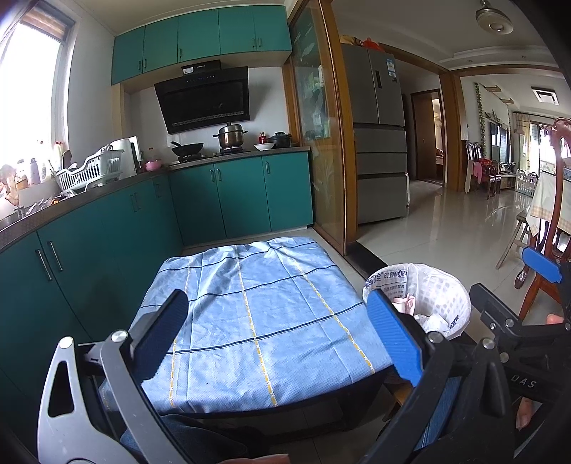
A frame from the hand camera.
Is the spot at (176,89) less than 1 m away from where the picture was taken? No.
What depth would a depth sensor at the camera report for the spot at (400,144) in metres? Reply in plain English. The spot at (400,144) appears at a camera distance of 1.80 m.
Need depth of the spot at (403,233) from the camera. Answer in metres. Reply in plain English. The scene depth at the spot at (403,233) is 1.77 m.
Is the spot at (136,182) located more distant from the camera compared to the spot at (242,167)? No.
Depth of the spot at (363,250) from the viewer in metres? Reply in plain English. By my estimate, the spot at (363,250) is 1.57 m from the camera.
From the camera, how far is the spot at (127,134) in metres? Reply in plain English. By my estimate, the spot at (127,134) is 1.69 m from the camera.
